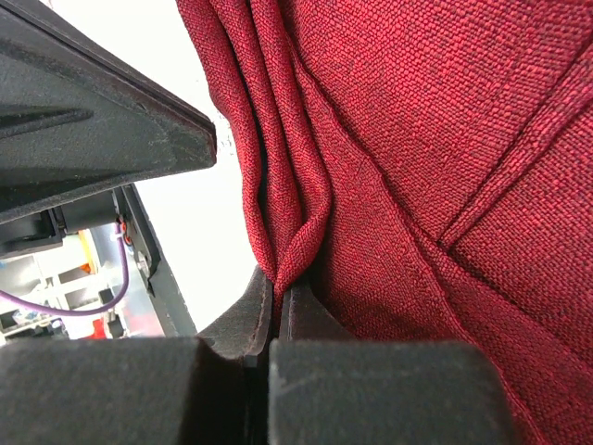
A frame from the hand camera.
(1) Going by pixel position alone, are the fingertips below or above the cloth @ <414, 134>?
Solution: below
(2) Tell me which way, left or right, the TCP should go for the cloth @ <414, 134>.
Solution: right
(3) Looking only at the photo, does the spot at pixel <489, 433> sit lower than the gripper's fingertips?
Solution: yes
